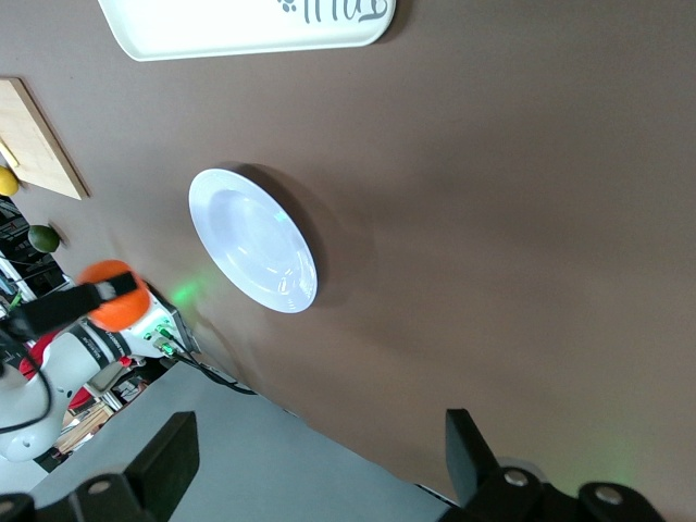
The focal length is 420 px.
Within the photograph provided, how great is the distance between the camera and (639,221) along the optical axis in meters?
0.293

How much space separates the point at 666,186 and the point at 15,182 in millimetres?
1396

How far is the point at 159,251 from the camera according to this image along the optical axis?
0.843 metres

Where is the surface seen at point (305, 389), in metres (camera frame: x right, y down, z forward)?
(-0.088, 0.246, 0.814)

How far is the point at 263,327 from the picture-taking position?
29.90 inches

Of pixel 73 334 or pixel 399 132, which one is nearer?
pixel 399 132

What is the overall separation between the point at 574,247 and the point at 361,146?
0.673 feet

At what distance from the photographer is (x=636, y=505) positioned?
3.63 inches

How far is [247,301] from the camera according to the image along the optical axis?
73.6 cm

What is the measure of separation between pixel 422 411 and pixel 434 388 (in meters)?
0.069

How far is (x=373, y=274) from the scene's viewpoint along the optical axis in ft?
1.625

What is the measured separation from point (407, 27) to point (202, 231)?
40.7 cm

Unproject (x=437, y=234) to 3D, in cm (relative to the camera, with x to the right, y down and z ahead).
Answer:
(8.4, -2.7, 40.6)

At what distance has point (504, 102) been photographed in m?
0.301

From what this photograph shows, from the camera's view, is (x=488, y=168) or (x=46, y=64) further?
(x=46, y=64)

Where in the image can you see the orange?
[124, 312]

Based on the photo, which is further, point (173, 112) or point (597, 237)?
point (173, 112)

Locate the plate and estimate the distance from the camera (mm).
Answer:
(252, 240), 591 mm

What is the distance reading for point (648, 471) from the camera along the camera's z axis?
421 millimetres
